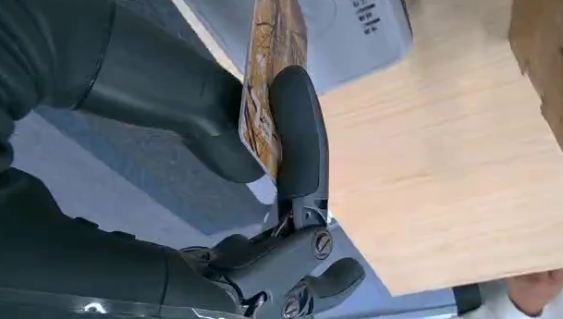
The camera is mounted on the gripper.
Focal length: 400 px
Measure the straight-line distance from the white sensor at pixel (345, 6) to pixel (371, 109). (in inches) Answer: 4.3 in
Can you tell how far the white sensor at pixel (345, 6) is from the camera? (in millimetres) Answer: 182 mm
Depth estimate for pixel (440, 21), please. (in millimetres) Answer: 226 mm
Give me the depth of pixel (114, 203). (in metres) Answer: 1.936 m
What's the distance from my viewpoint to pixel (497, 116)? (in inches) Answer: 11.3 in
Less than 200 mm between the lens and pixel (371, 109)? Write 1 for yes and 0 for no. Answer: 0
